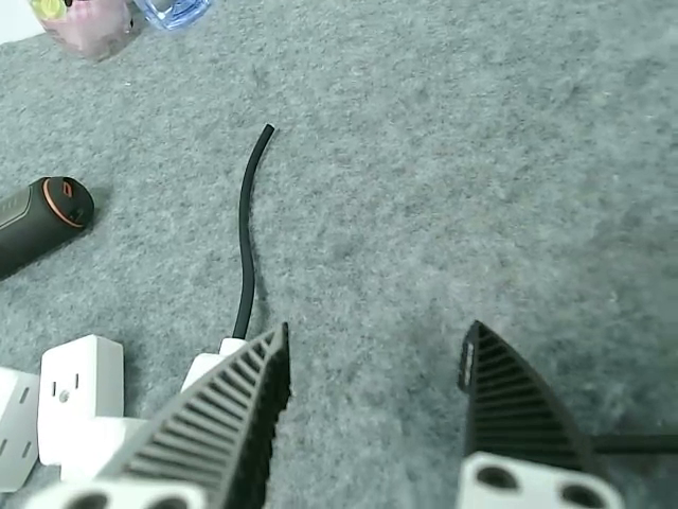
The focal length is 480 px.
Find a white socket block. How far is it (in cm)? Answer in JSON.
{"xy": [17, 386], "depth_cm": 20.7}
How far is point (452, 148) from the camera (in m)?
0.220
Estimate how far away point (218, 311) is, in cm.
22.1
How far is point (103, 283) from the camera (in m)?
0.258
